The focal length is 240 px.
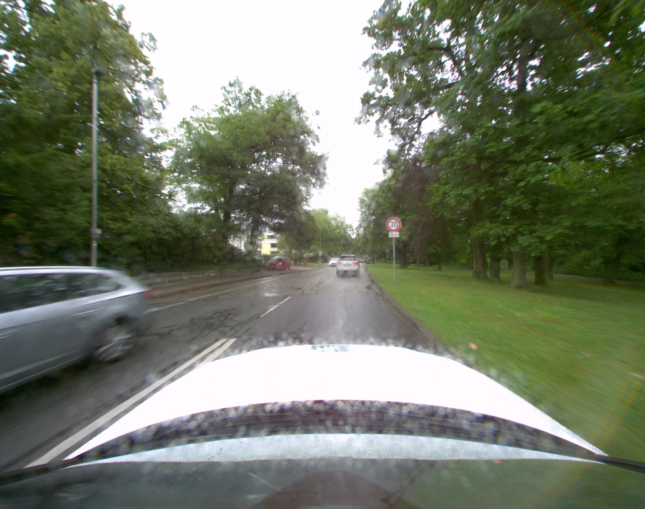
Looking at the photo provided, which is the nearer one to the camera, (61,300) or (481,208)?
(61,300)

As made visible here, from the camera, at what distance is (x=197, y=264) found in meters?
16.9

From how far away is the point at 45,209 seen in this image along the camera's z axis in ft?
24.8

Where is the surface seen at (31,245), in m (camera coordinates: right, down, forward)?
(-11.09, -0.28, 9.07)

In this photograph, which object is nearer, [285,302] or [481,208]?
[285,302]

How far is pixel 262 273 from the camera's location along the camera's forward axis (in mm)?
22430

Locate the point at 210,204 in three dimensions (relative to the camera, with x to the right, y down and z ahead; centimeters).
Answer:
(-914, -373, 1899)

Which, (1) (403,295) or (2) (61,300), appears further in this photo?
(1) (403,295)

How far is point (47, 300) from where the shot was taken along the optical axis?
3.06 meters

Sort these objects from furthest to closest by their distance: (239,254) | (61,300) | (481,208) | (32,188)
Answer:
1. (239,254)
2. (481,208)
3. (32,188)
4. (61,300)

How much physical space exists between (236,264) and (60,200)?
13649 millimetres

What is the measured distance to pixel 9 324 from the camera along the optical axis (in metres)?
2.45

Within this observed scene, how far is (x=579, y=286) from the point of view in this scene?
47.7 feet

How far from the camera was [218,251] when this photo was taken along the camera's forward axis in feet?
60.9

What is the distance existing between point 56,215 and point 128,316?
722 cm

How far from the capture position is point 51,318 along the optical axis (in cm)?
278

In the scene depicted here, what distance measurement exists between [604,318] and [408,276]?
9599mm

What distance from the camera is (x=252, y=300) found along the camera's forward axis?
27.6 feet

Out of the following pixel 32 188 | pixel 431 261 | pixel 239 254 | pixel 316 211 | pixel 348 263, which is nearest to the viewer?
pixel 32 188

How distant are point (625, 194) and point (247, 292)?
2302 centimetres

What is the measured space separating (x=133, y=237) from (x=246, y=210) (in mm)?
8589

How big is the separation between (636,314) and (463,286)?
4681 mm

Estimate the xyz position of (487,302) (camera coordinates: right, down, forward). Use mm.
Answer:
(4223, 1279, 6352)
